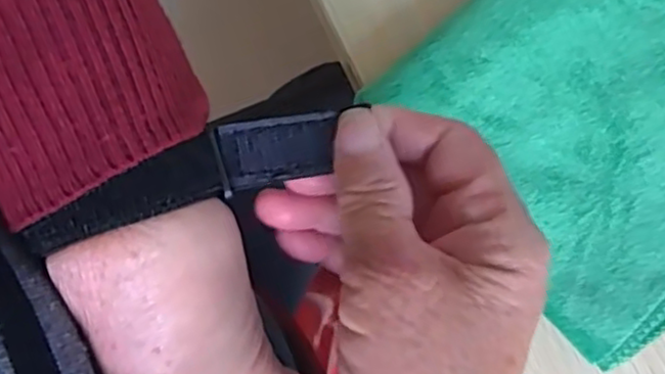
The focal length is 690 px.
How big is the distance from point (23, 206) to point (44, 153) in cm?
1.8

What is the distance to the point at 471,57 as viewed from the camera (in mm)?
323

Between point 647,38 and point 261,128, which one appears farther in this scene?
point 647,38

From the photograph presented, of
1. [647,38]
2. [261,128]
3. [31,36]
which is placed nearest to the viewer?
[31,36]

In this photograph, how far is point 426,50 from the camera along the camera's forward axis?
32.5 centimetres

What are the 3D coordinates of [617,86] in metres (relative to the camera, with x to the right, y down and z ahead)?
(0.133, -0.048, 0.324)

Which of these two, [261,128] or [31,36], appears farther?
[261,128]

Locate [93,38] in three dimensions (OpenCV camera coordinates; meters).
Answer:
(-0.064, -0.040, 0.182)

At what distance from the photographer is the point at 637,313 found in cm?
30.3

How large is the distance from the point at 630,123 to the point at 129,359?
245 millimetres

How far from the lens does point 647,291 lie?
0.305 meters

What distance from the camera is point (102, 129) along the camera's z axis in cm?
18.3

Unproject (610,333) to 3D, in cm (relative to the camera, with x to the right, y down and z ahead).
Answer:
(11.8, 6.2, 30.1)

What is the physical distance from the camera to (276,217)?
233 mm

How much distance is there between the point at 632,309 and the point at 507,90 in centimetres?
11.0

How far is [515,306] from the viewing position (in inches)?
7.39

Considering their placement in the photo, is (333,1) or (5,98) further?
(333,1)

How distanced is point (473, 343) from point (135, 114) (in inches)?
4.25

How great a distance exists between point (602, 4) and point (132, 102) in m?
0.241

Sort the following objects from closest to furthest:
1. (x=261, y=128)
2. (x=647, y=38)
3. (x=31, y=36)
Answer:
1. (x=31, y=36)
2. (x=261, y=128)
3. (x=647, y=38)

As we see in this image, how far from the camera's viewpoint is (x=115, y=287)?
0.626 ft

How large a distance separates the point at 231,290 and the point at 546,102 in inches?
7.38

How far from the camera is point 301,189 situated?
233 mm
